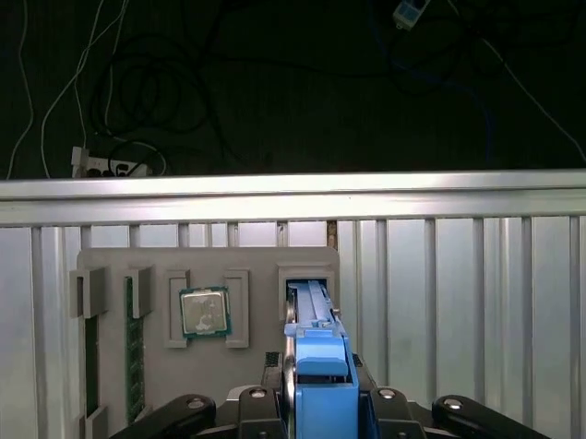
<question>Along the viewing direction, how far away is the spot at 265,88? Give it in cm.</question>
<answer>112.5 centimetres</answer>
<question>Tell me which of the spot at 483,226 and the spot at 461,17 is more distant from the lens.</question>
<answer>the spot at 461,17</answer>
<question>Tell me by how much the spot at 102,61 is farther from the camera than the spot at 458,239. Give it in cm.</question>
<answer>83.8 centimetres</answer>
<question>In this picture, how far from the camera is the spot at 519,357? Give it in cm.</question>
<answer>29.5 centimetres</answer>
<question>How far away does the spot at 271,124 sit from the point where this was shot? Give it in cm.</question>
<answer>112.7 centimetres</answer>
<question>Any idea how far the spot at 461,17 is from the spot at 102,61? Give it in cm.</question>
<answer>112.1 centimetres</answer>
